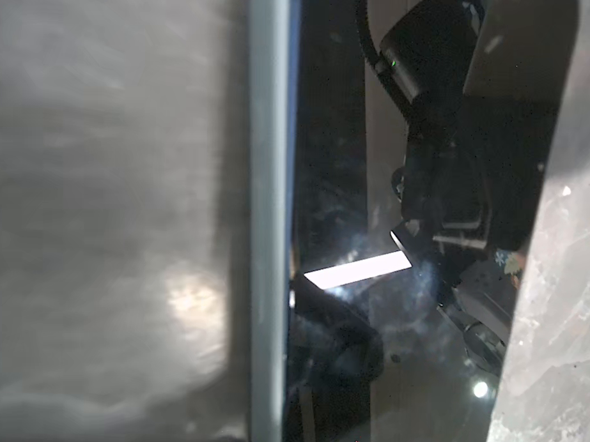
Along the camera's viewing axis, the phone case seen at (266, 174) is 76 millimeters out.
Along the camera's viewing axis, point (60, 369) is 74 millimeters out.
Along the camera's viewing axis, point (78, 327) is 74 millimeters out.
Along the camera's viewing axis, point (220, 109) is 76 millimeters out.
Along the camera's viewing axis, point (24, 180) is 65 millimeters out.
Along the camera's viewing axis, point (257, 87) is 74 millimeters out.
